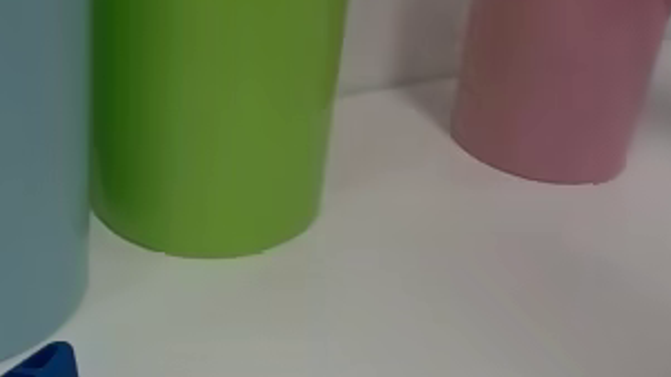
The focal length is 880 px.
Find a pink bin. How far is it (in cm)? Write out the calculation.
Location: (571, 23)
Opposite edges: (470, 1), (663, 39)
Apparent size = √((663 − 470)² + (39 − 1)²) = 197 px
Real size ≈ 13.9 cm
Depth = focal length × real size ÷ apparent size = 880 × 13.9 ÷ 197 = 62.1 cm
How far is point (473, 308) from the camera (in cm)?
49.6
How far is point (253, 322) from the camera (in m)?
0.46
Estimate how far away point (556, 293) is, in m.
0.52
